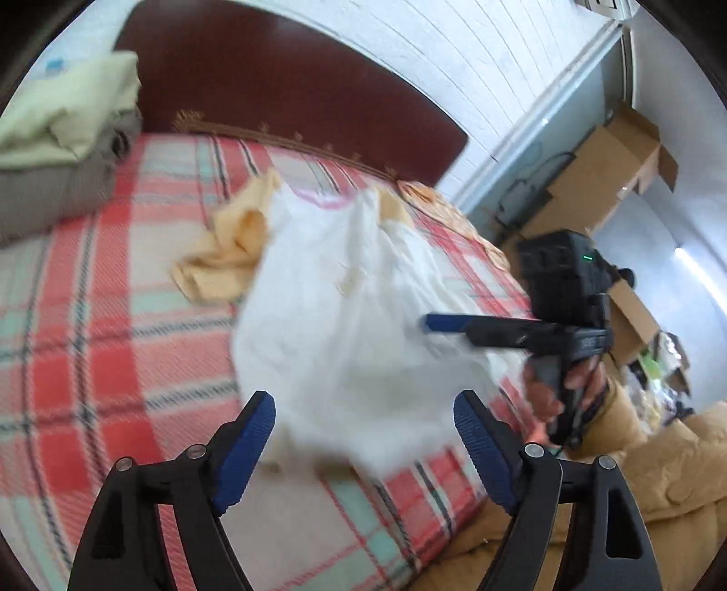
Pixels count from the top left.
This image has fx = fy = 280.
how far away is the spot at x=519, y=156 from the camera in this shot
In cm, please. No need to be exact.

That's 82 centimeters.

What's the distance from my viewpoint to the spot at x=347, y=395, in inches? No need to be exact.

About 8 inches from the camera.

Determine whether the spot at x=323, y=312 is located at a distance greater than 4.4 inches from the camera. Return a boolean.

True

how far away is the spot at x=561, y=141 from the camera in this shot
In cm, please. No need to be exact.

Somewhere near 84 centimeters.

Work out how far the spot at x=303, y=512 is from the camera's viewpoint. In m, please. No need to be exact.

About 0.13 meters.

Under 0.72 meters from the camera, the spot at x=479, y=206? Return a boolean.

False

